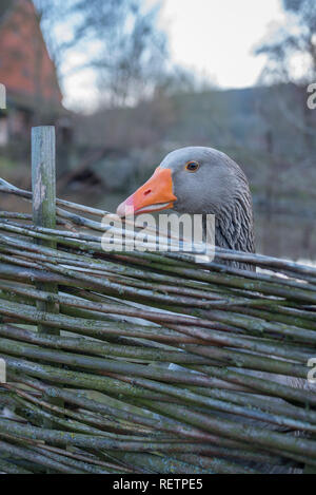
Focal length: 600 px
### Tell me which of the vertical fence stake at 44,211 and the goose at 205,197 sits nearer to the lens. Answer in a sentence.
When the vertical fence stake at 44,211 and the goose at 205,197 are compared by distance to the camera, the closer is the vertical fence stake.

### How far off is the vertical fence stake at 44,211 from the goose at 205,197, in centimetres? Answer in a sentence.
The vector from the goose at 205,197 to the vertical fence stake at 44,211 has a length of 24.7 cm.

